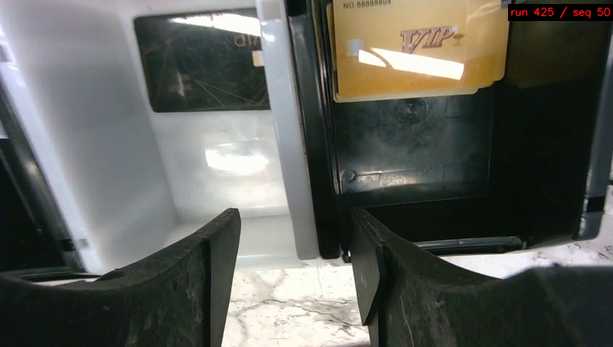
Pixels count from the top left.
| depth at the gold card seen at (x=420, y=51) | 7 inches |
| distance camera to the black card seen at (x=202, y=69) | 8 inches |
